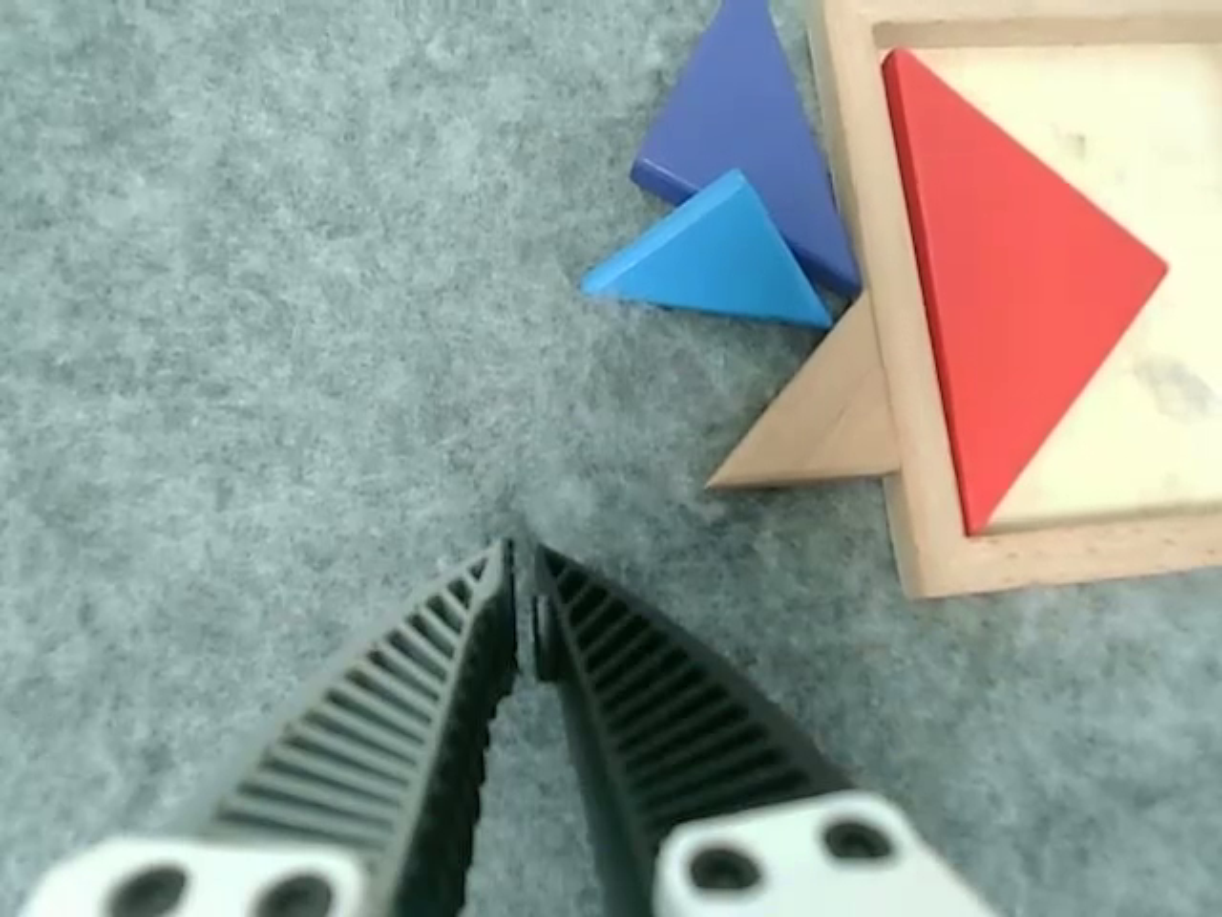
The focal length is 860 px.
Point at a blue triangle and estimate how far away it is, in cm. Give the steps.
Position in the image: (715, 258)
Endpoints: (704, 310), (723, 174)
Span in pixels = sqrt((723 - 704)^2 + (310 - 174)^2) = 137 px
Physical span: about 2.4 cm
Depth = focal length * physical span / span in pixels = 860 * 2.4 / 137 = 15.1 cm
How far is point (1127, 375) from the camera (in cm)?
16.2
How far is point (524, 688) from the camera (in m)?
0.144
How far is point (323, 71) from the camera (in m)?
0.160
